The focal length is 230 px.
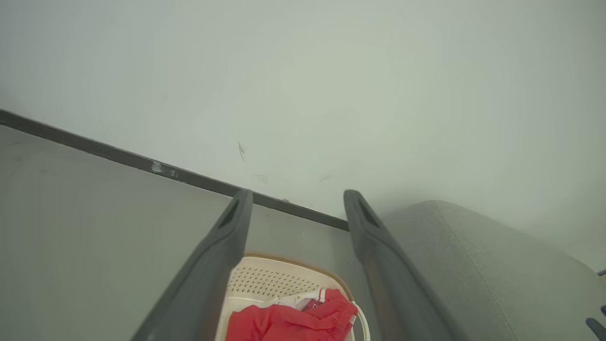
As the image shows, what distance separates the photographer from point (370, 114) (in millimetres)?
555

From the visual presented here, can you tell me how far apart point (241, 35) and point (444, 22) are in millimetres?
391

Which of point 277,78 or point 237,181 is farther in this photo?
point 237,181

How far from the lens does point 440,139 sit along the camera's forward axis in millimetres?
606

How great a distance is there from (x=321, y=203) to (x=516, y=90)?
58.6 cm

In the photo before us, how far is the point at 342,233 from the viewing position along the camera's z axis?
2.669 feet

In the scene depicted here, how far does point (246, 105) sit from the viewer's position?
52.8cm

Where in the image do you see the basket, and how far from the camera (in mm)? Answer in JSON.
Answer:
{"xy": [270, 282], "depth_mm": 480}

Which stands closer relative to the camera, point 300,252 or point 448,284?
point 448,284

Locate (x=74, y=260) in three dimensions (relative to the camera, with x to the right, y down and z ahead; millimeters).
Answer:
(-409, 171, 393)

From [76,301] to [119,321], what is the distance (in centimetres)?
7.6

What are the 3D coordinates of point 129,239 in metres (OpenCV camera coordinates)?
(-0.357, 0.153, 0.466)

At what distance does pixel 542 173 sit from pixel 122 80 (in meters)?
1.174

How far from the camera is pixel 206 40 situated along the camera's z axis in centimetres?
43.9

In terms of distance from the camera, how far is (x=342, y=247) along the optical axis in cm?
76.3

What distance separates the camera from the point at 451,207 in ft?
1.951

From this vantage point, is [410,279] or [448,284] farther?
[448,284]

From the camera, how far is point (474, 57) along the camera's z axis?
47.4cm
